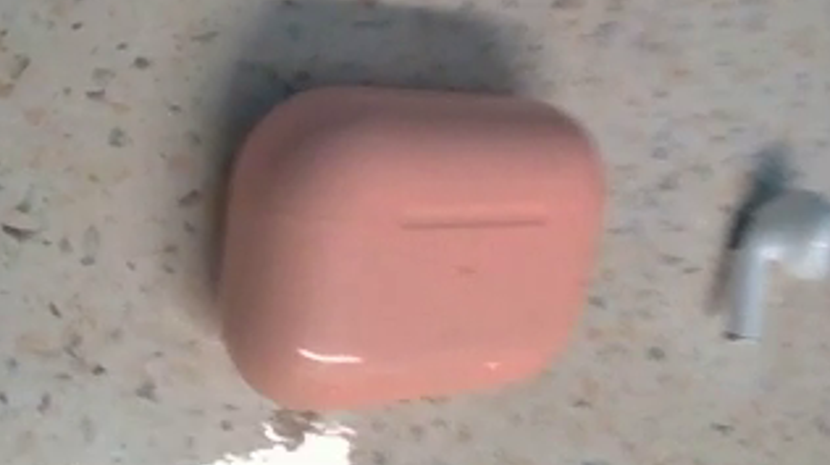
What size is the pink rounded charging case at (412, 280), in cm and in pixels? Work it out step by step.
Actual size ≈ 4.4 cm
Edges: (412, 90), (412, 398)
Size in the image = 398 - 90 = 308 px
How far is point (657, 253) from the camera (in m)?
0.20
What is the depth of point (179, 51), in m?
0.13
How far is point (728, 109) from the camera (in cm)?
19.6
